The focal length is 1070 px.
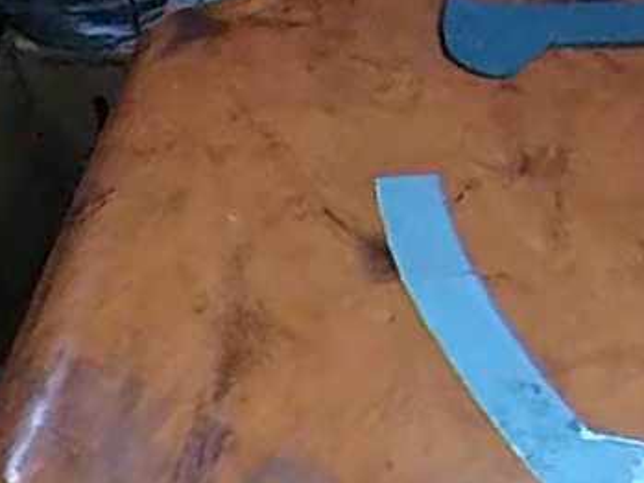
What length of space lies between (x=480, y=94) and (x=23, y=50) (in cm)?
110.3

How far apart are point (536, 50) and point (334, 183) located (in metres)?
0.137

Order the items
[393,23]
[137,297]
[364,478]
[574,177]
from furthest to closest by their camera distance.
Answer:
1. [393,23]
2. [574,177]
3. [137,297]
4. [364,478]

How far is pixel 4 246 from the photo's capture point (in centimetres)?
150.0

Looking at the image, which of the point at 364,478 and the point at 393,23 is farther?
the point at 393,23

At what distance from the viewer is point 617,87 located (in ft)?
1.765

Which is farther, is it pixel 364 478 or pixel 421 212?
pixel 421 212

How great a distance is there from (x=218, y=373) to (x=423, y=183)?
0.137 meters

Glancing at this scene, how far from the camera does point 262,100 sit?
1.736ft

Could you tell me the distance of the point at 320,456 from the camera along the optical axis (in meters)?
0.409

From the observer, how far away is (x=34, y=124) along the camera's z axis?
1.514 metres

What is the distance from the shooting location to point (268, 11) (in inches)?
22.38

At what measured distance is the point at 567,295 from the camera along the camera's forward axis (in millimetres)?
462

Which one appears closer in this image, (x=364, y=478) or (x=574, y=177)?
(x=364, y=478)

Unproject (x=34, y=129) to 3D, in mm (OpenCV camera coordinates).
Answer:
(-410, -159, 1512)

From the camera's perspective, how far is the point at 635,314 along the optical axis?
0.453m

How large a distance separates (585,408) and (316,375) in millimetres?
106

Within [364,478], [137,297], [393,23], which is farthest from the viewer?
[393,23]

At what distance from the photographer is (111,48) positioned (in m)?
1.486

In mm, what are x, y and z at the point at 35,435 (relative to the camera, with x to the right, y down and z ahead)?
(-106, 72, 395)

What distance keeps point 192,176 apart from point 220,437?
0.455 ft

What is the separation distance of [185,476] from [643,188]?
0.247m

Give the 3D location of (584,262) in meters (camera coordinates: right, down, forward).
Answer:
(0.114, 0.009, 0.474)
